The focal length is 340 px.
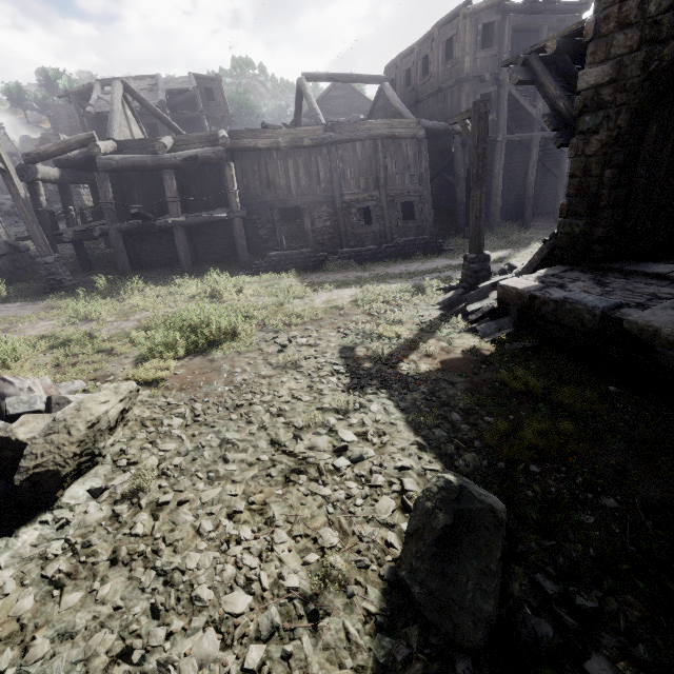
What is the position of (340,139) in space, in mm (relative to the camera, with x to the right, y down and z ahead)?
(173, -9283, 15844)

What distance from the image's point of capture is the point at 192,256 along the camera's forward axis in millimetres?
15844

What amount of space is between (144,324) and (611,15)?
459 inches

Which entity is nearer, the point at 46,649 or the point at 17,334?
the point at 46,649

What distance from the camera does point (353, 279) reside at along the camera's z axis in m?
11.9

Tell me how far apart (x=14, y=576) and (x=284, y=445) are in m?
2.75

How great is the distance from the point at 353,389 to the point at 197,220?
37.1ft

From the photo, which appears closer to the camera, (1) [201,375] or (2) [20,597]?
(2) [20,597]

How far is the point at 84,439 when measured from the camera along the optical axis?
12.5ft

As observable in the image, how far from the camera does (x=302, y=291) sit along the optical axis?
10.5 m

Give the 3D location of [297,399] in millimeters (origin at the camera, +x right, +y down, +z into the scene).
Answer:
(-634, 1006, 5410)

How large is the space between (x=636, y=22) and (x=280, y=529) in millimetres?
9993

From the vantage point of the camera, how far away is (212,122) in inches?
1253

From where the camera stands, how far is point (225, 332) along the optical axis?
739 cm

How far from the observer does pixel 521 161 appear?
2148cm

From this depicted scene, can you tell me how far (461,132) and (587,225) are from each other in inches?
484

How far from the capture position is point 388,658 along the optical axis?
2.48 meters

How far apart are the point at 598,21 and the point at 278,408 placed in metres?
9.47

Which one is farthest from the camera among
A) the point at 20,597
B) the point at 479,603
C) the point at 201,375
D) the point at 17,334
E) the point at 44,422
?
the point at 17,334

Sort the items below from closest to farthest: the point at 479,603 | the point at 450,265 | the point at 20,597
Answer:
the point at 479,603
the point at 20,597
the point at 450,265

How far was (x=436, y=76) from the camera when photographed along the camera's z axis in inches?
735

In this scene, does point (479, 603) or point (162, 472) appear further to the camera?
point (162, 472)

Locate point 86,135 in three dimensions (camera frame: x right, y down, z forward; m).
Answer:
(-8.88, -7.16, 11.96)
